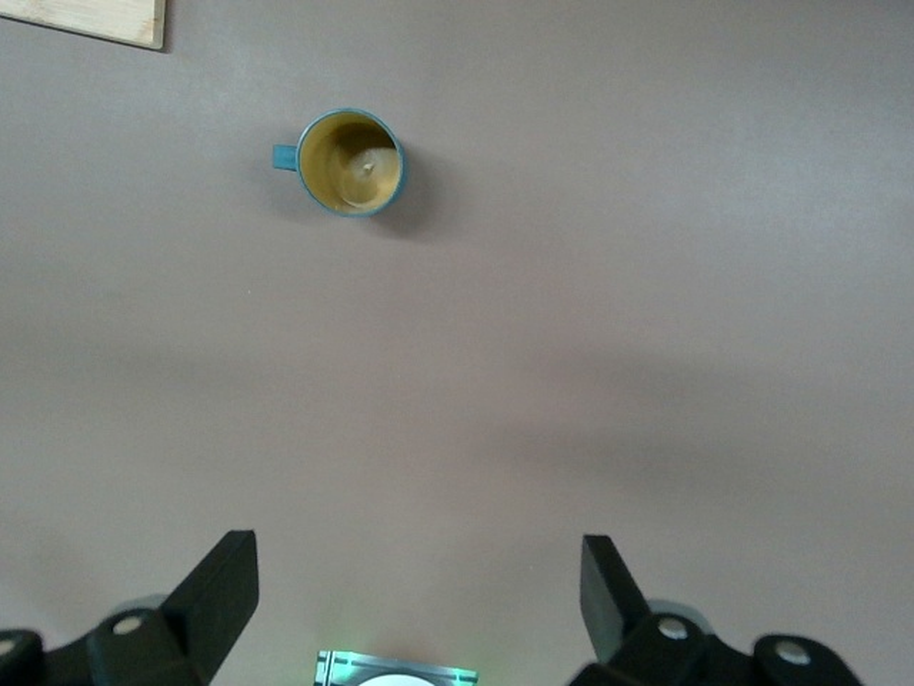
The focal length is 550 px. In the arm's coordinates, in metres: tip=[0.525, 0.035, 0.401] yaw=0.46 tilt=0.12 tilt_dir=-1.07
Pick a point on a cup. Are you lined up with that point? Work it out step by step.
Cup: pixel (347, 157)
Going straight down, the gripper lands at: (443, 312)
Gap right in the image: about -0.088 m
Gap up in the image: about 0.149 m
Image right, in the arm's axes = (cos(yaw), sin(yaw)) = (cos(0.46), sin(0.46)) = (0.896, 0.444)
Image up, in the arm's axes = (-sin(yaw), cos(yaw)) = (-0.444, 0.896)
Move = gap right * image right + gap up * image up = -0.088 * (0.896, 0.444) + 0.149 * (-0.444, 0.896) = (-0.145, 0.094) m
Target = tip + move = (0.525, 0.035) + (-0.145, 0.094) = (0.380, 0.129) m
Length of the move = sqrt((-0.145)^2 + 0.094^2) = 0.173 m
Lined up (within 0.02 m)? 0.173 >= 0.02, so no
